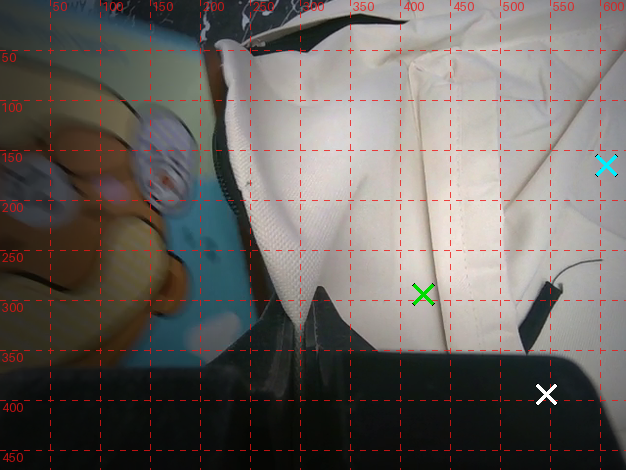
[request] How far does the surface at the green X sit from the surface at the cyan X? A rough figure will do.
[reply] 14 centimeters
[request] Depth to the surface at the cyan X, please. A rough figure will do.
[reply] 26 centimeters
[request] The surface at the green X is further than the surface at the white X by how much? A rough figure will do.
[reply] 24 centimeters
